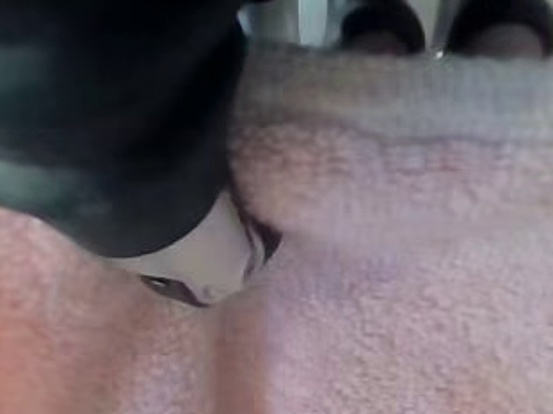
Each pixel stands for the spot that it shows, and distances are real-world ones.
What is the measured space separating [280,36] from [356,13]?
18 millimetres

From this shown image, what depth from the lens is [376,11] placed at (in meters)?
0.124

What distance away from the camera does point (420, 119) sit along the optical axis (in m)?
0.113

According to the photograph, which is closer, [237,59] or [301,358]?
[237,59]

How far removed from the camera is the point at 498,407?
117 millimetres

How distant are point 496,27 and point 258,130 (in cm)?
5.3

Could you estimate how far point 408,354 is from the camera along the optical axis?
4.67 inches

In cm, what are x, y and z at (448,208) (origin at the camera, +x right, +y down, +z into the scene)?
(3.7, 0.0, 11.5)

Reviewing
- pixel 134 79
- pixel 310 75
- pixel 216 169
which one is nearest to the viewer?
pixel 134 79

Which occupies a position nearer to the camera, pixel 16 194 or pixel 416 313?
pixel 16 194

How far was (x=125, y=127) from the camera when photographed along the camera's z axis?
60 mm

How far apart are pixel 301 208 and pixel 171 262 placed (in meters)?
0.035

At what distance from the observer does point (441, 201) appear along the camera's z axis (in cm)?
11.4

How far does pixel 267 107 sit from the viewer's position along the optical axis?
0.112 meters

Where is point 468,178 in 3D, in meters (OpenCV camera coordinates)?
(0.040, -0.006, 0.114)

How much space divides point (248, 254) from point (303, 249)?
2.1cm

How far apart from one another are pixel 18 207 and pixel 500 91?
0.094 m

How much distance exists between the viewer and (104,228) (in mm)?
75

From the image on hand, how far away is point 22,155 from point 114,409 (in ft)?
0.250

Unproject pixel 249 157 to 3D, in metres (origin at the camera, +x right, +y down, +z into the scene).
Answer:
(-0.006, -0.010, 0.111)

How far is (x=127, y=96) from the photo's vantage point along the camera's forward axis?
0.056 metres

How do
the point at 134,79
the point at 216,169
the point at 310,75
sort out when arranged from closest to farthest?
the point at 134,79, the point at 216,169, the point at 310,75

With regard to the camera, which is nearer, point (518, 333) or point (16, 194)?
point (16, 194)
